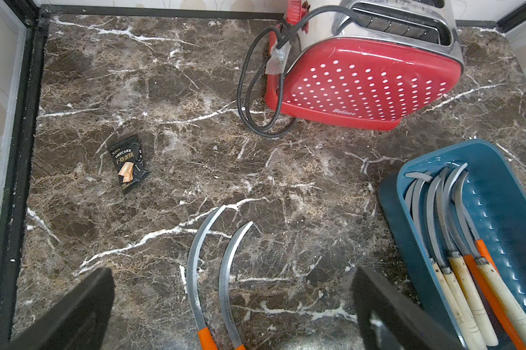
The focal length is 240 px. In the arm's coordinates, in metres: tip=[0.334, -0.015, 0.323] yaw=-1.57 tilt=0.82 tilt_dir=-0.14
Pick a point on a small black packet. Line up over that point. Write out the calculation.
Small black packet: at (126, 150)
Going straight down, the gripper lands at: (204, 246)
Gap right in the picture ≈ -0.131 m
Gap up in the picture ≈ 0.137 m
Picture right, in the arm's axes = (cos(yaw), sin(yaw)) = (cos(-1.57), sin(-1.57)) = (0.001, -1.000)
Picture up, in the arm's axes = (-sin(yaw), cos(yaw)) = (1.000, 0.001)
Move = gap right · picture right + gap up · picture up = -0.131 · (0.001, -1.000) + 0.137 · (1.000, 0.001) = (0.137, 0.131) m
Goal = tip + move = (0.334, -0.015) + (0.137, 0.131) = (0.471, 0.116) m
Length of the move = √(0.137² + 0.131²) = 0.190 m
Lined up to begin with (within 0.02 m)? 0.190 ≥ 0.02, so no
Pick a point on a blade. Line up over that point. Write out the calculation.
Blade: at (223, 283)
Going straight down, the gripper lands at: (204, 246)
Gap right in the picture ≈ 0.032 m
Gap up in the picture ≈ -0.051 m
Picture right, in the arm's axes = (cos(yaw), sin(yaw)) = (cos(-1.57), sin(-1.57)) = (0.001, -1.000)
Picture up, in the arm's axes = (-sin(yaw), cos(yaw)) = (1.000, 0.001)
Move = gap right · picture right + gap up · picture up = 0.032 · (0.001, -1.000) + (-0.051) · (1.000, 0.001) = (-0.051, -0.032) m
Goal = tip + move = (0.334, -0.015) + (-0.051, -0.032) = (0.283, -0.047) m
Length of the move = √((-0.051)² + (-0.032)²) = 0.060 m
Lined up to begin with (within 0.02 m)? 0.060 ≥ 0.02, so no
